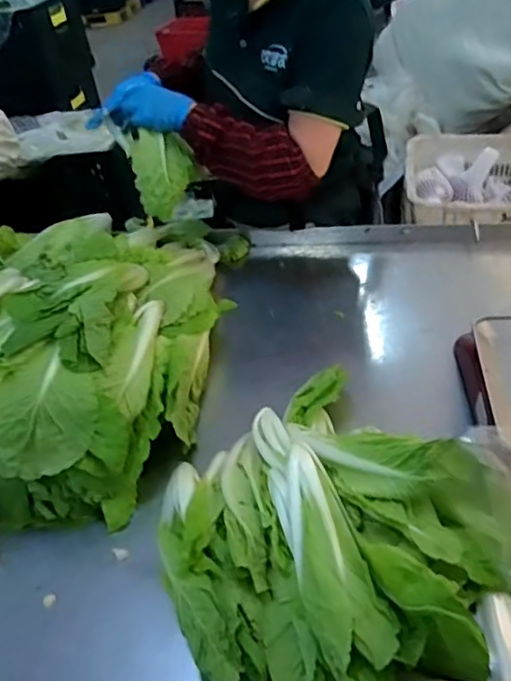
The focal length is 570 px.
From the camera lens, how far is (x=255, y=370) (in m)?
1.02

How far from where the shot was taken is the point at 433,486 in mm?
630

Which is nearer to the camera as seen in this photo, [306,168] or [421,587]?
[421,587]

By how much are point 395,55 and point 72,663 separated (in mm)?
2065

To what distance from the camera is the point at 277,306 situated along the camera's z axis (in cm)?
105.3

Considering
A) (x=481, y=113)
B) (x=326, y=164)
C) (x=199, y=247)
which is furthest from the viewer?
(x=481, y=113)

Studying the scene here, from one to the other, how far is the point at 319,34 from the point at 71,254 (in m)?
0.54

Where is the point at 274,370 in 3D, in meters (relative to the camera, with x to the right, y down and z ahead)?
(0.033, 0.053, 1.015)

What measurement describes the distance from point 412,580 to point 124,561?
362 millimetres

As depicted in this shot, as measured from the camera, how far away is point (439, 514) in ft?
2.10

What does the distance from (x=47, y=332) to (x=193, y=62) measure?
71.4 cm

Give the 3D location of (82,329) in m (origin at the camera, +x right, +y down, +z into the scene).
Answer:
(-0.238, -0.015, 0.790)

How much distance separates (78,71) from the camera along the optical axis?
211.2 centimetres

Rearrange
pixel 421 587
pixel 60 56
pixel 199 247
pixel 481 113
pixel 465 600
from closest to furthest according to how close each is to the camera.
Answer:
pixel 421 587 < pixel 465 600 < pixel 199 247 < pixel 481 113 < pixel 60 56

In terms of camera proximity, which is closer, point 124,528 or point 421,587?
point 421,587

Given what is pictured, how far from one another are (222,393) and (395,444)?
417 millimetres

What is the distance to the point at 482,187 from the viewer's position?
1453mm

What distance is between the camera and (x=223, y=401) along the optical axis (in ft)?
3.31

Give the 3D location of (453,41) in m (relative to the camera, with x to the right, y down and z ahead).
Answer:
(0.639, -0.965, 1.806)

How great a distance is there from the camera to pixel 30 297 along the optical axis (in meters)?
0.85

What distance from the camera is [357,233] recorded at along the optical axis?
117.1 cm

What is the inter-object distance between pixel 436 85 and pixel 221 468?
1.64 m

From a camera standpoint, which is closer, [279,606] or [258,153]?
[279,606]
